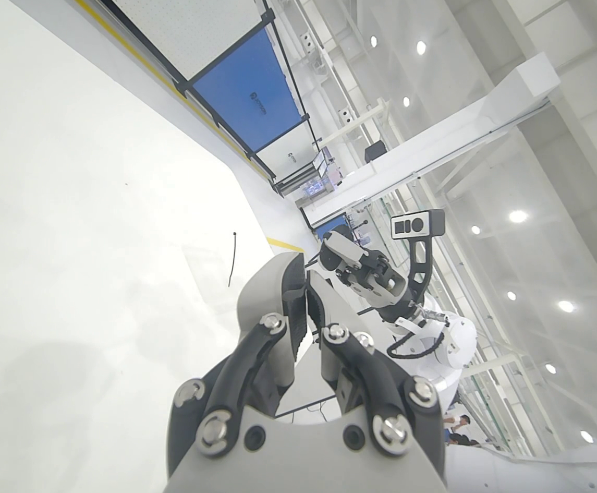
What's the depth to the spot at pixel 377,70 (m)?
4.43
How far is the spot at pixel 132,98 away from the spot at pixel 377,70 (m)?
5.18
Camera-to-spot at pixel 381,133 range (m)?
4.49
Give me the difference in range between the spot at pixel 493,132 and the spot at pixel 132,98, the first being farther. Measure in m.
2.20
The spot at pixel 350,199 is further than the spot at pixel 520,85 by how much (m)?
1.40
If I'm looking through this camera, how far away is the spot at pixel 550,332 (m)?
3.17
